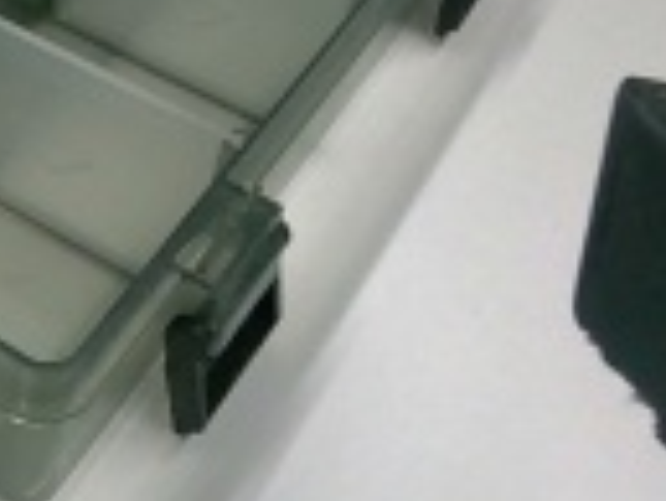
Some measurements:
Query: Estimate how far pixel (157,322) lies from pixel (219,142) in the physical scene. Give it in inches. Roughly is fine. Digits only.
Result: 1
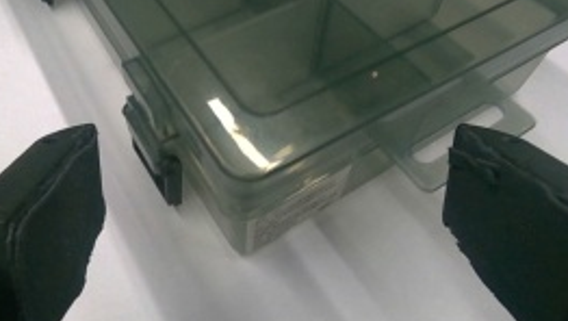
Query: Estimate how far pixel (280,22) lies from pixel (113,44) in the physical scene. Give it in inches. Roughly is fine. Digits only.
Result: 2
